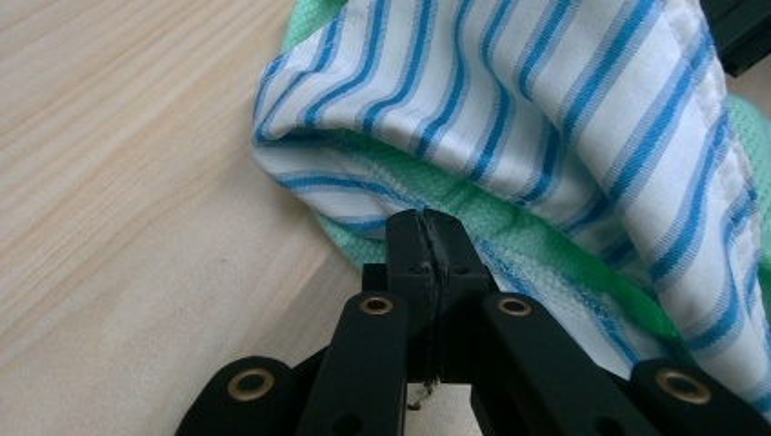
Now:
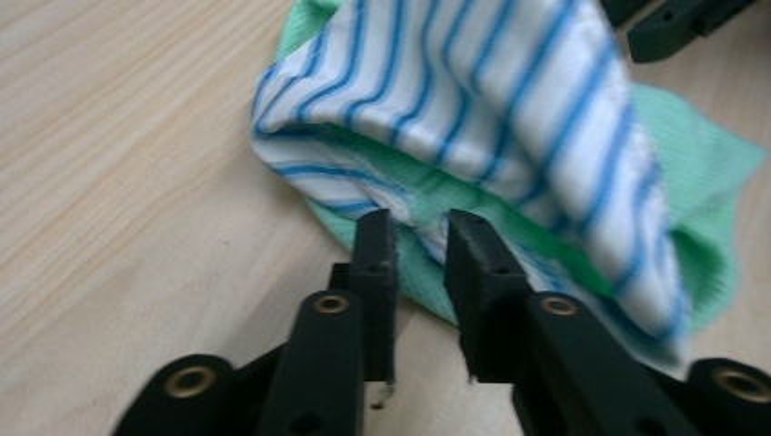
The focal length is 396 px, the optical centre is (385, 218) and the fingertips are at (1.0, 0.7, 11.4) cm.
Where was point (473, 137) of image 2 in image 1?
[517, 149]
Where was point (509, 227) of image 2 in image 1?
[552, 254]
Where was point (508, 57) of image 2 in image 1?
[569, 53]
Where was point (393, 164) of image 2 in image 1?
[416, 175]
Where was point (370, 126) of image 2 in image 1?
[393, 133]
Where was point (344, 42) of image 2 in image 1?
[361, 31]
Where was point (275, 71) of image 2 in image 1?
[281, 64]
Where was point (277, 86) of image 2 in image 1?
[283, 82]
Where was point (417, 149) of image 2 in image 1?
[450, 163]
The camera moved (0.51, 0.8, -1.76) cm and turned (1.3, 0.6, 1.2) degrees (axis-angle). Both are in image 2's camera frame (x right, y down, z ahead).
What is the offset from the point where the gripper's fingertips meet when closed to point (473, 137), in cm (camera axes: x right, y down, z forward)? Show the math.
Match in image 1: (517, 149)
Lens distortion: small
With the camera's turn undone = (517, 149) rotated by (-1.3, -0.6, -1.2) degrees = (511, 156)
Parallax in x = 511 − 473 = 38 px
Pixels from centre = 511 − 385 = 126 px
Depth = (focal length × move right − pixels from centre × move ahead) ÷ parallax = (396 × 0.51 − 126 × (-1.76)) ÷ 38 = (201.96 − (-221.76)) ÷ 38 = 423.72 ÷ 38 = 11.2 cm
Right of the camera = (x − centre x) × depth ÷ focal length = (473 − 385) × 11.2 ÷ 396 = 2.5 cm
Down from the camera = (y − centre y) × depth ÷ focal length = (137 − 218) × 11.2 ÷ 396 = -2.3 cm
From the fingertips = (right, down, depth) − fingertips = (2.5, -2.3, 11.2) − (1.0, 0.7, 11.4) = (1.5, -3.0, -0.2) cm
Between the fingers? no
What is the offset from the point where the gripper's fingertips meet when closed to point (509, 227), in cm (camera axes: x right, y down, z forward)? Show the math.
Match in image 1: (552, 254)
Lens distortion: small
With the camera's turn undone = (552, 254) rotated by (-1.3, -0.6, -1.2) degrees = (548, 259)
Parallax in x = 548 − 509 = 39 px
Pixels from centre = 548 − 385 = 163 px
Depth = (focal length × move right − pixels from centre × move ahead) ÷ parallax = (396 × 0.51 − 163 × (-1.76)) ÷ 39 = (201.96 − (-286.88)) ÷ 39 = 488.84 ÷ 39 = 12.5 cm
Right of the camera = (x − centre x) × depth ÷ focal length = (509 − 385) × 12.5 ÷ 396 = 3.9 cm
Down from the camera = (y − centre y) × depth ÷ focal length = (227 − 218) × 12.5 ÷ 396 = 0.3 cm
From the fingertips = (right, down, depth) − fingertips = (3.9, 0.3, 12.5) − (1.0, 0.7, 11.4) = (2.9, -0.4, 1.1) cm
Between the fingers? maybe
